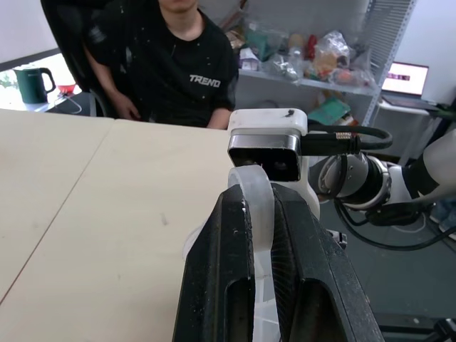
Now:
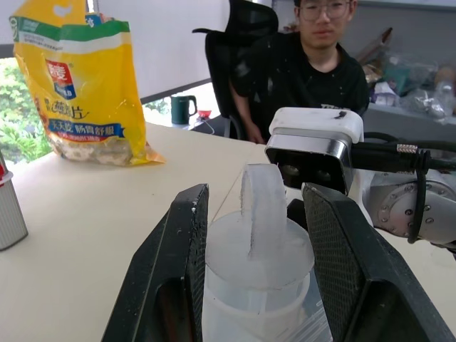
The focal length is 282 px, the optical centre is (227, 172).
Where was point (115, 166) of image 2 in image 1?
out of view
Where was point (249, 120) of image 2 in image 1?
[114, 93]
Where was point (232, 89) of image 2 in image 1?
[90, 57]
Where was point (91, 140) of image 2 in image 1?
out of view
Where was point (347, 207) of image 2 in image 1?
on the gripper
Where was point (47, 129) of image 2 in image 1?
out of view
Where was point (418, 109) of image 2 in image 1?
[277, 72]
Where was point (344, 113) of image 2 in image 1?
moved
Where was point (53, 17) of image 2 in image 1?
out of view
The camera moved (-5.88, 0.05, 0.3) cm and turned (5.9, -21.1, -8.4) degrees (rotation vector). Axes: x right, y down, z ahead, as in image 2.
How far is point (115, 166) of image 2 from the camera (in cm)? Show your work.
Match in image 1: out of view, so can't triangulate
Depth: about 54.2 cm
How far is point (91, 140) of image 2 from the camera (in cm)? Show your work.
Match in image 1: out of view, so can't triangulate
Depth: about 49.1 cm
